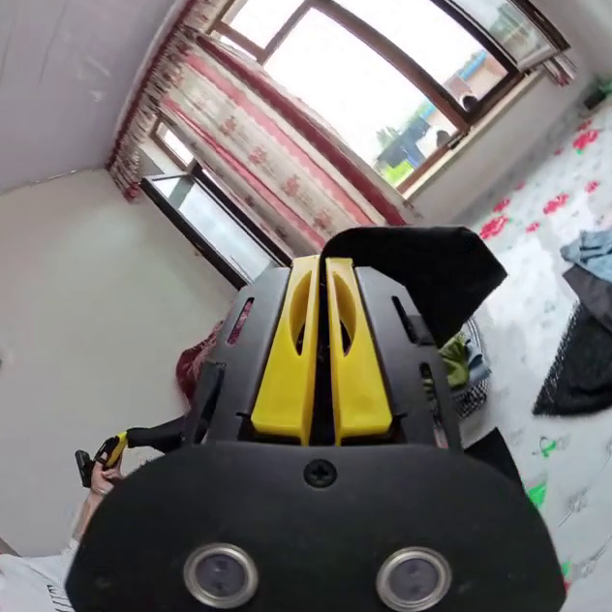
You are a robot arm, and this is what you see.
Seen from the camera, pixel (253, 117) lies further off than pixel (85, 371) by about 0.8 feet.
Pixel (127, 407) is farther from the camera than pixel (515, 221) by 1.3 feet.
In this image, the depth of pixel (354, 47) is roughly 4.1 feet.
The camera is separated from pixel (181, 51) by 4.5 feet.
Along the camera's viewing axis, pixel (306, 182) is 5.5 feet out.
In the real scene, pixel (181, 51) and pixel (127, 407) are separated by 8.5 feet, point to point.
